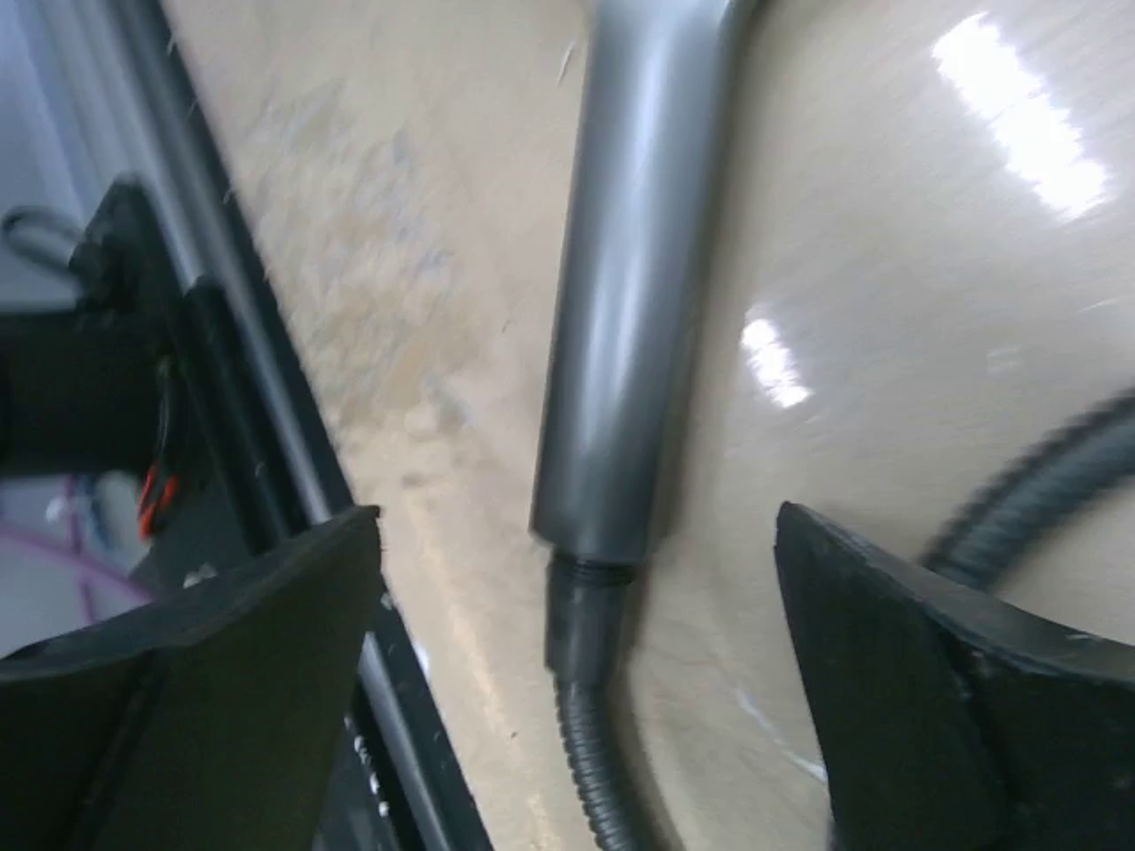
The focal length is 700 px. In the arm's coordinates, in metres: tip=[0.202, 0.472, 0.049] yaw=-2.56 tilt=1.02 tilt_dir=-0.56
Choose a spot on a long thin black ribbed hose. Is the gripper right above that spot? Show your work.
Long thin black ribbed hose: at (600, 779)
Going straight down, the gripper lands at: (599, 516)
Offset right in the image ≈ -0.007 m
Offset up in the image ≈ -0.066 m
Image right, in the arm's axes = (cos(yaw), sin(yaw)) = (cos(-2.56), sin(-2.56)) = (-0.836, -0.549)
Image up, in the arm's axes = (-sin(yaw), cos(yaw)) = (0.549, -0.836)
Move = offset right × image right + offset up × image up = -0.007 × (-0.836, -0.549) + (-0.066) × (0.549, -0.836) = (-0.030, 0.059) m
Target = tip + move = (0.202, 0.472) + (-0.030, 0.059) = (0.172, 0.531) m
Distance to move = √((-0.030)² + 0.059²) = 0.066 m
Lined up (within 0.02 m)? 0.066 ≥ 0.02, so no
